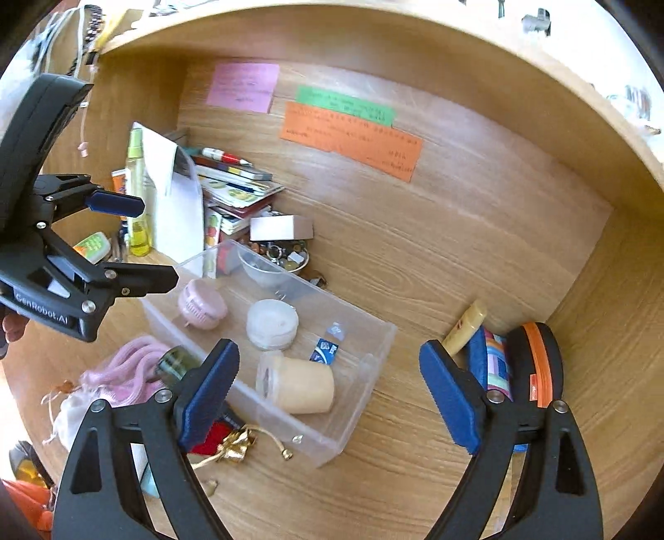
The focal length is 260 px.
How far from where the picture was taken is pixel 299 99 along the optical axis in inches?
12.28

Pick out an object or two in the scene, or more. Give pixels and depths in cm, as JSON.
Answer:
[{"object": "pencil cases", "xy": [498, 365], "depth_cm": 28.0}]

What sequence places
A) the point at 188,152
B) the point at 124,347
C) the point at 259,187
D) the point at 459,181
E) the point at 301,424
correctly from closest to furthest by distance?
the point at 301,424 → the point at 124,347 → the point at 459,181 → the point at 259,187 → the point at 188,152

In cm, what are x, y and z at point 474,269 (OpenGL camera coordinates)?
(21.9, 0.8, -33.9)

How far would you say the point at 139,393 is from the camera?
16.5 cm

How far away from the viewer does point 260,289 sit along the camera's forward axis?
36.4 cm

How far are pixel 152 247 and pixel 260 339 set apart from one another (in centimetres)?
29.2

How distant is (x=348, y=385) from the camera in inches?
11.45

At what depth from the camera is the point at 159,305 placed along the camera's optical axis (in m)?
0.260

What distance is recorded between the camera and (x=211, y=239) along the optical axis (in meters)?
0.344

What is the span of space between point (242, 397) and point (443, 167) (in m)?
0.351

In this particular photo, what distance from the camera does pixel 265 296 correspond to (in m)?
0.363

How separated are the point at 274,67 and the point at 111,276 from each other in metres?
0.379

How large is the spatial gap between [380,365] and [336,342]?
0.106 metres

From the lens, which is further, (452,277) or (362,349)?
(452,277)

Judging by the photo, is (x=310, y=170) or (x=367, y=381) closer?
(x=367, y=381)

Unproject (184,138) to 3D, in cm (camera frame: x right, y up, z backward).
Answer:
(-28.4, 27.1, -39.4)

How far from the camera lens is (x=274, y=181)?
15.49 inches
